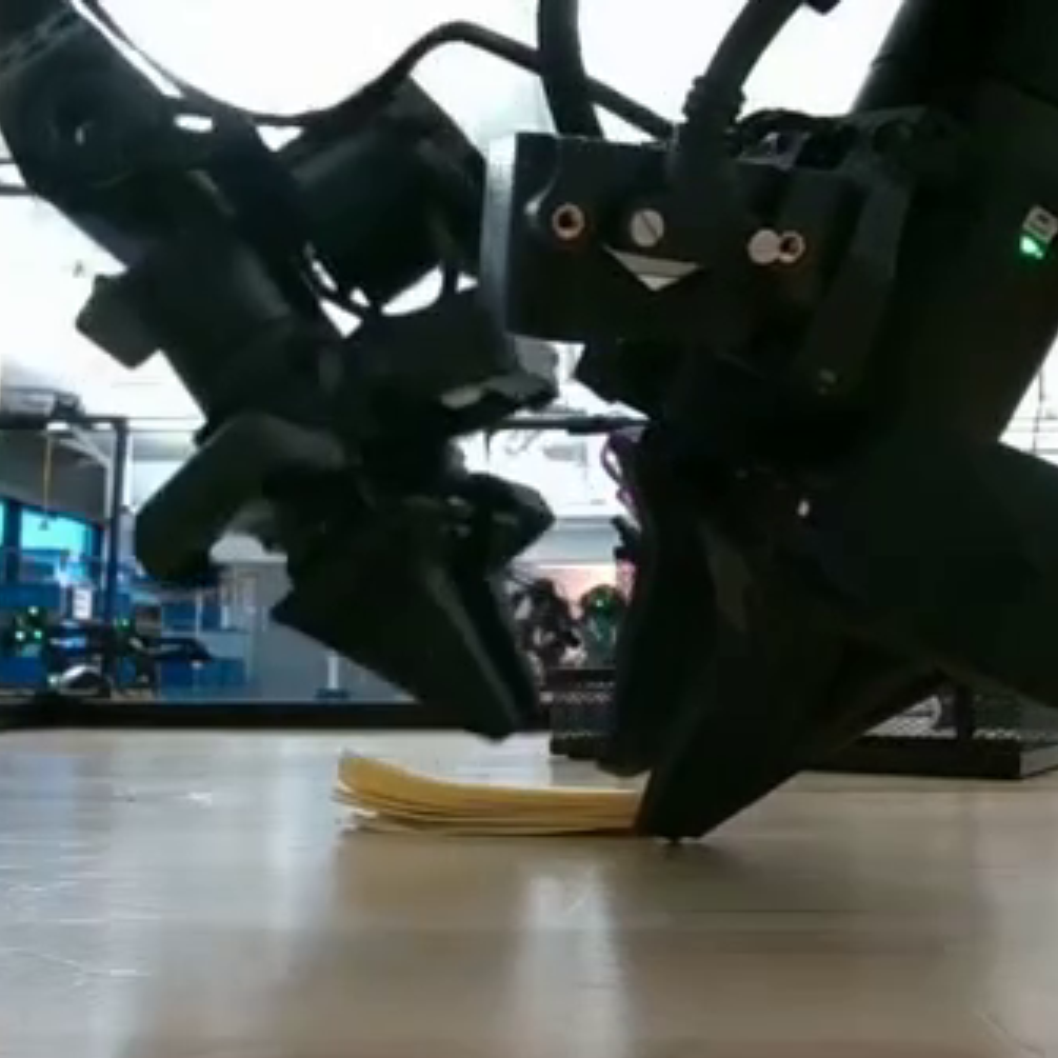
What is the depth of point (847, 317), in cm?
17.1
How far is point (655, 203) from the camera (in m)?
0.144
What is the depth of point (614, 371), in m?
0.252
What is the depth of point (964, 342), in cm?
17.9
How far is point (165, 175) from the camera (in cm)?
36.3
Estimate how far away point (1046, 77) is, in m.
0.169
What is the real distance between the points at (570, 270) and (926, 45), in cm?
7.6
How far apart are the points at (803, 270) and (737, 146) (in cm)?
3.0
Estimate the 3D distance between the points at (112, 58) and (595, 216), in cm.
29.6
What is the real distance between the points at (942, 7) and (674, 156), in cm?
7.1
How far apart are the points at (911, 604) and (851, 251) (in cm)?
7.3
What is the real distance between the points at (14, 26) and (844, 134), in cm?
33.1
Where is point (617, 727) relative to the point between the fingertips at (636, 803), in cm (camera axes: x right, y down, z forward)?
-0.4, -1.6, 0.6
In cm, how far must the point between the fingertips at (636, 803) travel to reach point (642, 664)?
3.1
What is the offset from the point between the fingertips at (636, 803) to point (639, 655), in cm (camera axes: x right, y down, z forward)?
0.1, -3.3, 0.4
